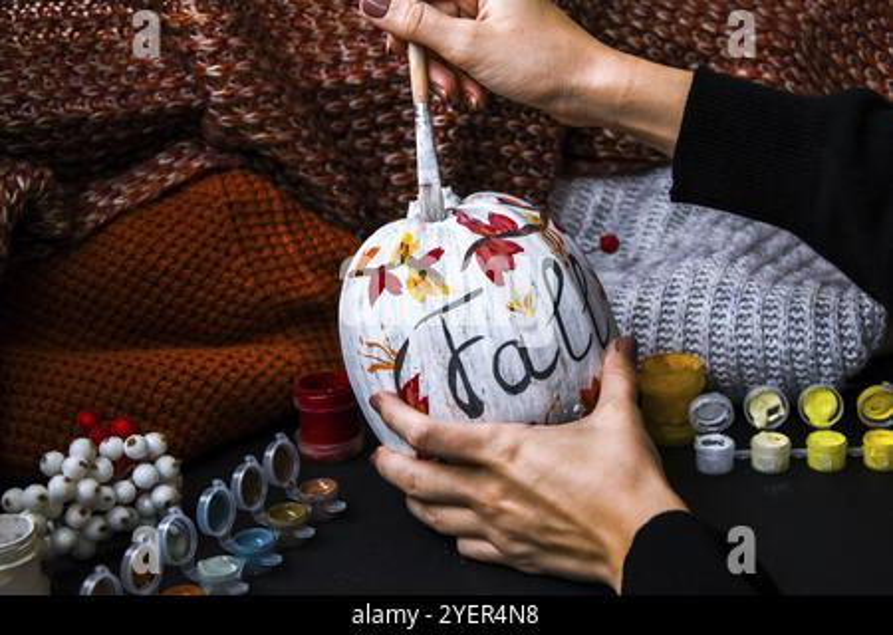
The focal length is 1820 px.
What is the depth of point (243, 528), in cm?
91.1
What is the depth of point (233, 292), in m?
1.004
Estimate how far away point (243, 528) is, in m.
0.911
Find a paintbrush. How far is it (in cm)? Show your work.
Location: (425, 139)
Opposite edges: (415, 44), (433, 219)
Span in pixels = sqrt((433 - 415)^2 + (219 - 44)^2) = 176 px
Actual span: about 8.7 cm
Depth = focal length * actual span / span in pixels = 1820 * 8.7 / 176 = 90.0 cm
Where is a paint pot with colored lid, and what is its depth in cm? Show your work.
Location: (243, 540)
Opposite edges: (203, 493), (270, 568)
Span in pixels = sqrt((270 - 203)^2 + (568 - 493)^2) = 101 px
Actual span: about 4.9 cm
Depth = focal length * actual span / span in pixels = 1820 * 4.9 / 101 = 88.3 cm
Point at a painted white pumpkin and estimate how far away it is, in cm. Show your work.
Location: (475, 316)
Opposite edges: (340, 304), (616, 330)
Span in pixels = sqrt((616 - 340)^2 + (330 - 304)^2) = 277 px
Actual span: about 13.2 cm
Depth = focal length * actual span / span in pixels = 1820 * 13.2 / 277 = 86.7 cm
